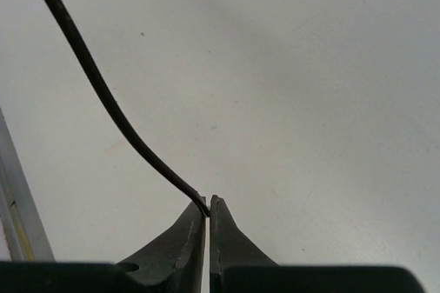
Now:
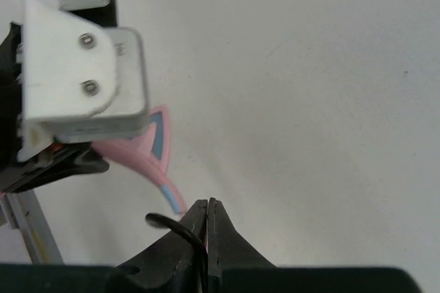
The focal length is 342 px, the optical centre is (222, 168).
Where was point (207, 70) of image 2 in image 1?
[229, 46]
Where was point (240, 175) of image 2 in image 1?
[277, 143]
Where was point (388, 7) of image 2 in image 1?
out of view
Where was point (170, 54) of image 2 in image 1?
[187, 34]
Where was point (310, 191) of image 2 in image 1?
[365, 157]
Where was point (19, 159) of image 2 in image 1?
moved
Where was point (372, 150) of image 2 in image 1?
[432, 111]
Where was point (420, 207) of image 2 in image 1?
out of view
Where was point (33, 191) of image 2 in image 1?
[22, 175]
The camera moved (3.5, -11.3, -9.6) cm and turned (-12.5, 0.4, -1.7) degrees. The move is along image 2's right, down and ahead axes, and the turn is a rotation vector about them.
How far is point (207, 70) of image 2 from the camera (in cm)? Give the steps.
In image 1: (229, 46)
Lens distortion: small
Without the rotation = (229, 46) rotated by (12.5, -0.4, 1.7) degrees = (232, -46)
Disparity in y = -46 - 70 = -116 px
Pixels from centre = -46 - 168 = -214 px
Depth = (focal length * move down - pixels from centre * move ahead) / disparity = (342 * (-11.3) - (-214) * (-9.6)) / (-116) = (-3864.6 - 2054.4) / (-116) = -5919 / (-116) = 51.0 cm
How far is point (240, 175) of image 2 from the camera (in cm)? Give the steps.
In image 1: (277, 143)
Lens distortion: small
Without the rotation = (277, 143) rotated by (12.5, -0.4, 1.7) degrees = (279, 67)
Disparity in y = 67 - 175 = -108 px
Pixels from centre = 67 - 168 = -101 px
Depth = (focal length * move down - pixels from centre * move ahead) / disparity = (342 * (-11.3) - (-101) * (-9.6)) / (-108) = (-3864.6 - 969.6) / (-108) = -4834.2 / (-108) = 44.8 cm
